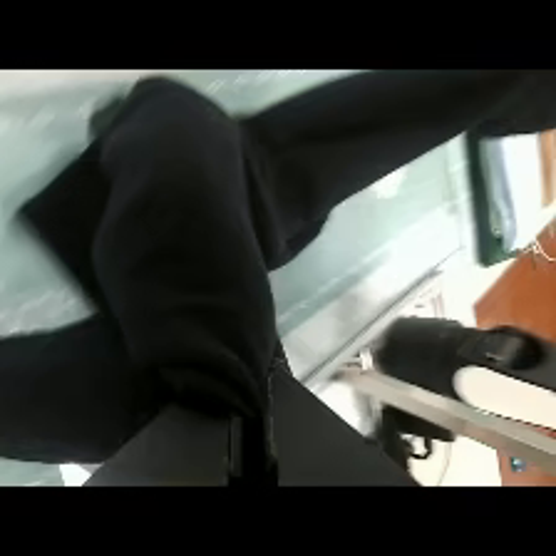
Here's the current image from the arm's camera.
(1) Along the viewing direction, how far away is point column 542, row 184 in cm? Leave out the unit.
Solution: 103.8
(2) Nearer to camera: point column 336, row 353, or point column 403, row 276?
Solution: point column 336, row 353
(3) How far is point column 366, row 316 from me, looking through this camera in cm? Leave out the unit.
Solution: 68.7
